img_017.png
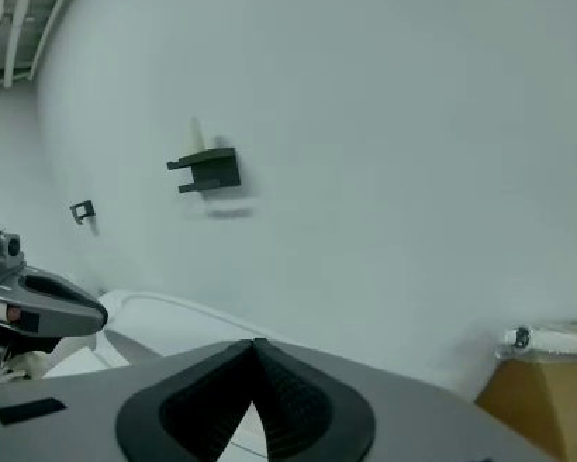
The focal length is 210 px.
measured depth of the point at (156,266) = 85 cm
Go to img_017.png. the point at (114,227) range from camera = 91 cm
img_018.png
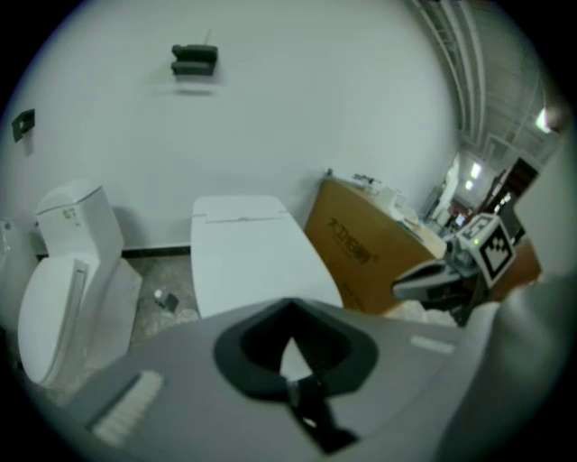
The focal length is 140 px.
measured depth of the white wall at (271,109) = 50 cm
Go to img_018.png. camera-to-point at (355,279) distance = 68 cm
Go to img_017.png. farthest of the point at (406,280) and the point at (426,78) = the point at (406,280)
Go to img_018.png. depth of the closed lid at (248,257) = 37 cm
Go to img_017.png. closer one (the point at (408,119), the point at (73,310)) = the point at (73,310)
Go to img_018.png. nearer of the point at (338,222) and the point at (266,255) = the point at (266,255)
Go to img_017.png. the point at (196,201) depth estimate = 62 cm
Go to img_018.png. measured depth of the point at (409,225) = 62 cm
